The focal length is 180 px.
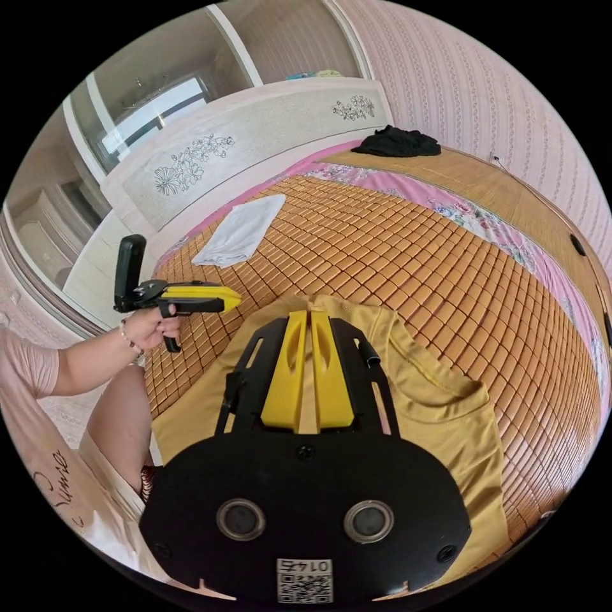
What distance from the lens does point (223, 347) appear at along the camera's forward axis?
29.4 cm

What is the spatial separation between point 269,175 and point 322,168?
0.908 feet

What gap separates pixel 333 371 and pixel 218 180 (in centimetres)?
95.5

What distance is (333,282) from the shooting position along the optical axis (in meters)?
0.300

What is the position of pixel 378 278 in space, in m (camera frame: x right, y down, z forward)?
(0.117, -0.059, 0.280)

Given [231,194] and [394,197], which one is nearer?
[394,197]

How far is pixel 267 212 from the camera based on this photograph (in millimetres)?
482

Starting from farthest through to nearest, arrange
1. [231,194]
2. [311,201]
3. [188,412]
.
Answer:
1. [231,194]
2. [311,201]
3. [188,412]

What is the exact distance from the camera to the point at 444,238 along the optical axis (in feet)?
0.949

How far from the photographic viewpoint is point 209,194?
657mm

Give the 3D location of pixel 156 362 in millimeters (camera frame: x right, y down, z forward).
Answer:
(-364, 117, 329)

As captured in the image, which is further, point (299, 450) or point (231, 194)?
point (231, 194)

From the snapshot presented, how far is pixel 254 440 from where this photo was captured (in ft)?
0.152

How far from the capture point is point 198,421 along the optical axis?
0.764 feet

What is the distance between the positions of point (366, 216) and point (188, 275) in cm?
52.8

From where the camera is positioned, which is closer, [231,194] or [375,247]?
[375,247]

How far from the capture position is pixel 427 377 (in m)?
0.188

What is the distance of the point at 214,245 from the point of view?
48.4 cm

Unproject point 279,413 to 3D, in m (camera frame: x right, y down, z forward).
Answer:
(-0.011, 0.037, 0.060)

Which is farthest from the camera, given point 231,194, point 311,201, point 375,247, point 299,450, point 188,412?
point 231,194

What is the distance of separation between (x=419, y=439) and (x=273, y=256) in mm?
413

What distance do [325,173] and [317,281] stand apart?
0.610 m

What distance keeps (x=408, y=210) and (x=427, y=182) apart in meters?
0.249
